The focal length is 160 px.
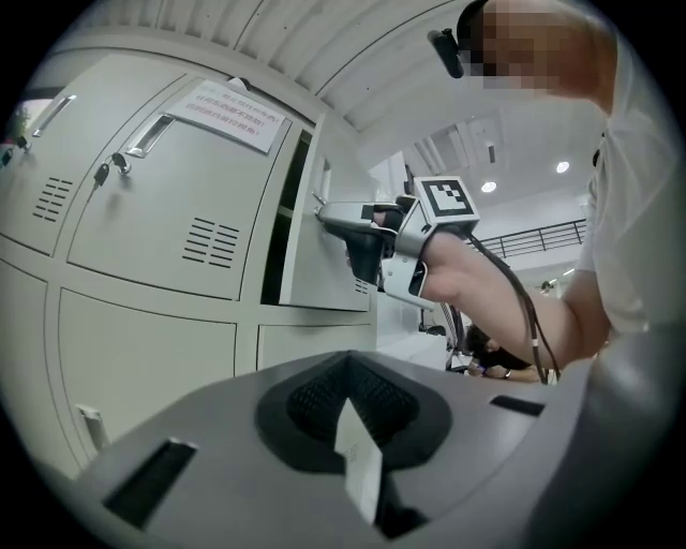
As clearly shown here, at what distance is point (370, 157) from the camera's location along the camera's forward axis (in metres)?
1.161

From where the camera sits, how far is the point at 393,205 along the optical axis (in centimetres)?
17.6

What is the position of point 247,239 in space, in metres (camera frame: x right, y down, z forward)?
(-0.142, -0.050, 0.214)

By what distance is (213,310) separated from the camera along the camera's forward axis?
0.562 ft

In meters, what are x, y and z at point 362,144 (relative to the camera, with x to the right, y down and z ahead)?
(0.152, -1.044, 1.097)

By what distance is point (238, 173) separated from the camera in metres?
0.209

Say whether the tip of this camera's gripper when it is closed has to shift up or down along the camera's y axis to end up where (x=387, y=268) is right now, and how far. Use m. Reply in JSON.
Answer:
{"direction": "up", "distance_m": 0.059}

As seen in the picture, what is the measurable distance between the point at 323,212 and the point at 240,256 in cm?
13.1

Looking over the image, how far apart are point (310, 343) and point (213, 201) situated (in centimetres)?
26.8

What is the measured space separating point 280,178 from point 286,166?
1.43 inches

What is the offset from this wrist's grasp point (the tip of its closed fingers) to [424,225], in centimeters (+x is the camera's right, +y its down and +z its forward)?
(7.8, -10.4, 4.7)

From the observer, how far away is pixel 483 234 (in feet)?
14.447

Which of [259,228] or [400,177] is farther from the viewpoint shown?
[400,177]

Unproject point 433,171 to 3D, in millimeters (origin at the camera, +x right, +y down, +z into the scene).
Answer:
(2371, -2719, 3547)

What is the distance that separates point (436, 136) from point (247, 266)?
481.6 cm

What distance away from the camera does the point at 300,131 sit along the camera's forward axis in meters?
0.306

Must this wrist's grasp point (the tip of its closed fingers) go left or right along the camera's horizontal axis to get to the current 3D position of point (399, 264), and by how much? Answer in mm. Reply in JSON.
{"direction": "right", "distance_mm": 54}

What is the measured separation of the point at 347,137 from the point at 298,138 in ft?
3.470

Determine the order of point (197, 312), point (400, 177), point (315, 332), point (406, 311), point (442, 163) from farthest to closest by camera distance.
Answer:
point (442, 163)
point (400, 177)
point (406, 311)
point (315, 332)
point (197, 312)

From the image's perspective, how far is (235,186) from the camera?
0.205 m

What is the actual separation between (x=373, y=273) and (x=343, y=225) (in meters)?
0.082

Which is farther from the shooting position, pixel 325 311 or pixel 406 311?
pixel 406 311

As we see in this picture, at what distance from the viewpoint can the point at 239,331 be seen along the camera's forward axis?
189 mm

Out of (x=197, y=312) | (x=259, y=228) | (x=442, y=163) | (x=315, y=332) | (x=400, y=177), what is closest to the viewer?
(x=197, y=312)

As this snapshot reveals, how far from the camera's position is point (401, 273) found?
17.3 centimetres

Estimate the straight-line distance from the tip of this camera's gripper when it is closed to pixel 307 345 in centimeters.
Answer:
17.5

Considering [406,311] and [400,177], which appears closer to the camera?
[406,311]
